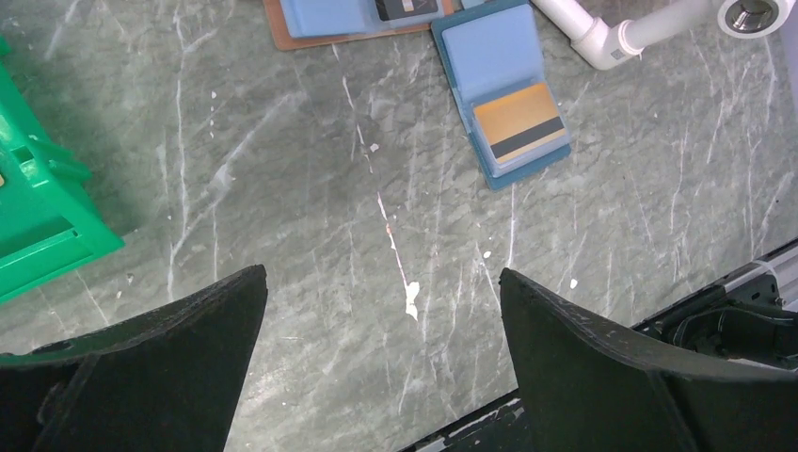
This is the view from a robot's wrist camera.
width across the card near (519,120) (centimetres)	5.5
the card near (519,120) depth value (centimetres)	37.2
